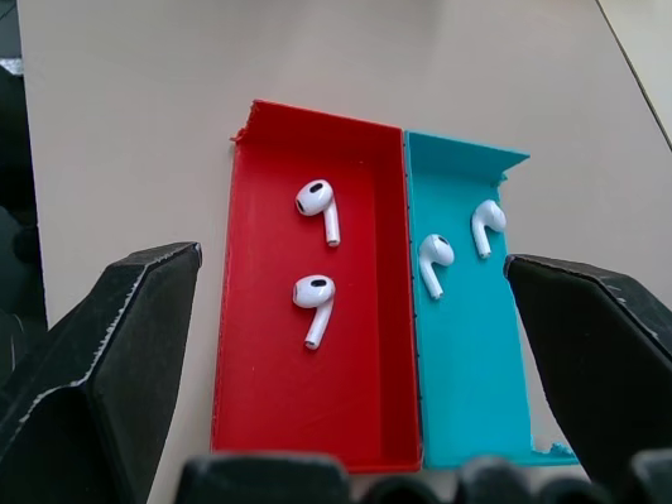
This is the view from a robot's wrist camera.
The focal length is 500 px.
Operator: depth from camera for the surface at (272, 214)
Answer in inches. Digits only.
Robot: 9.1
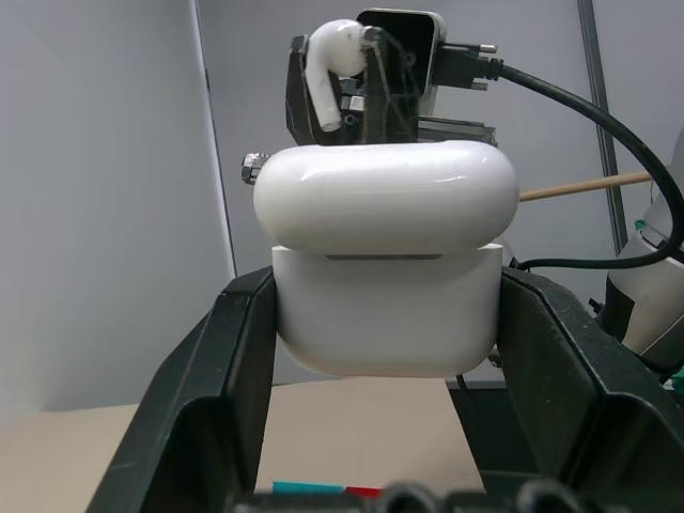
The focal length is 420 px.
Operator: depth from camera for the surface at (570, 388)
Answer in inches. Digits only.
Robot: 2.5
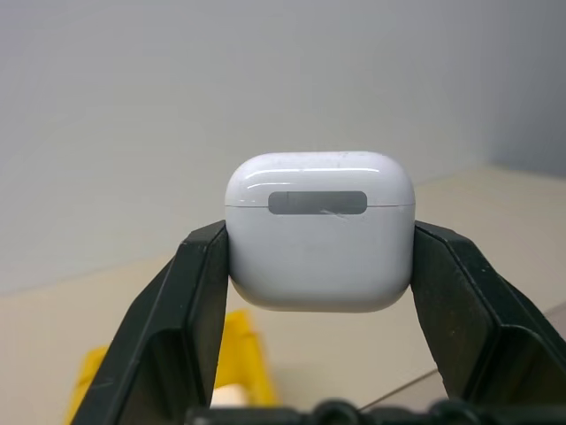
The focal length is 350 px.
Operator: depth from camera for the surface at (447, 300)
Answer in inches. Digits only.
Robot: 2.9
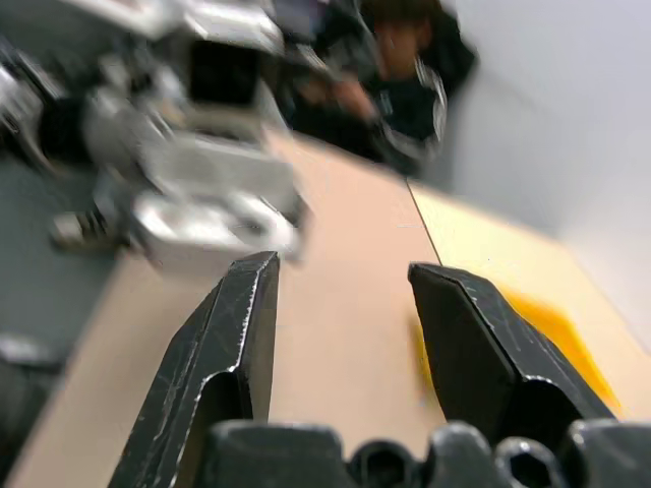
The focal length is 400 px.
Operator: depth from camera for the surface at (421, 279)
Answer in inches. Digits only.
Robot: 3.8
